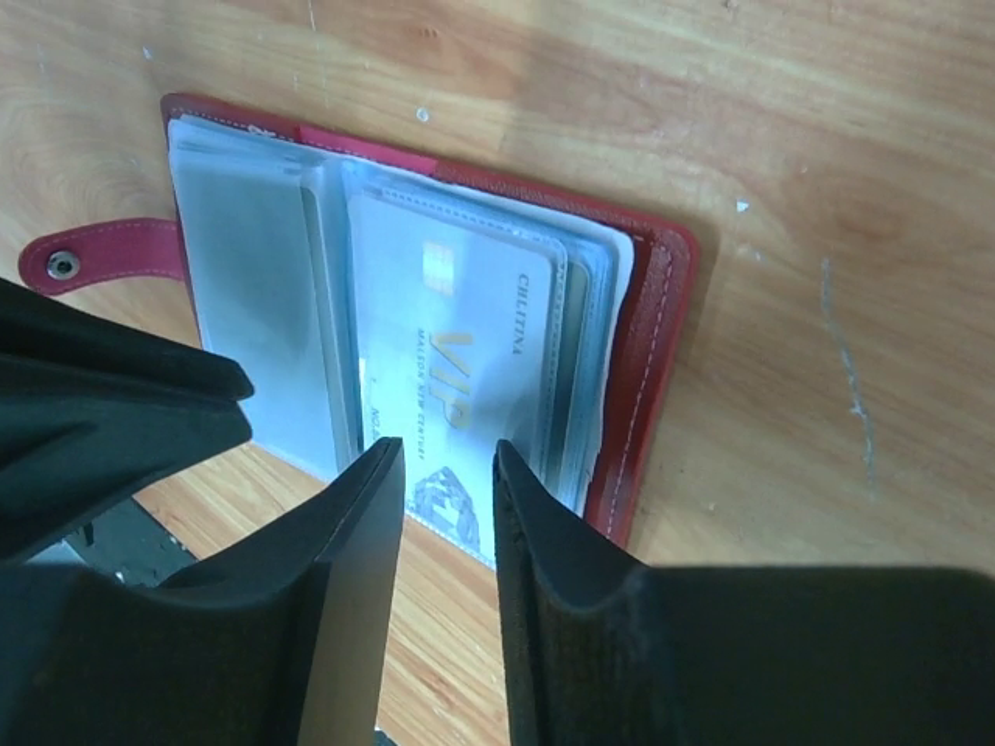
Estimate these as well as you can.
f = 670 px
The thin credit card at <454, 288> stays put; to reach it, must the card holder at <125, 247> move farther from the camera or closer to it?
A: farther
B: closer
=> B
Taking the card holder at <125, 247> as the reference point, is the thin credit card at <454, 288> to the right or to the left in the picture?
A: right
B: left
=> A
